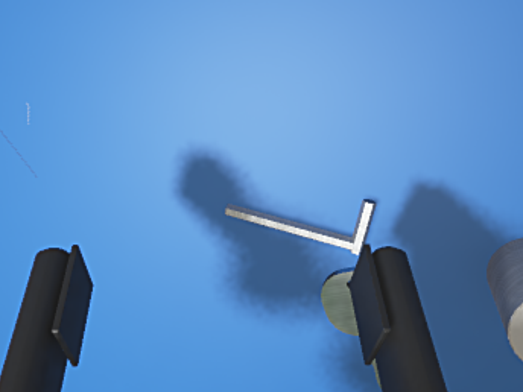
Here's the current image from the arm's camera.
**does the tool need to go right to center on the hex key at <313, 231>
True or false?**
true

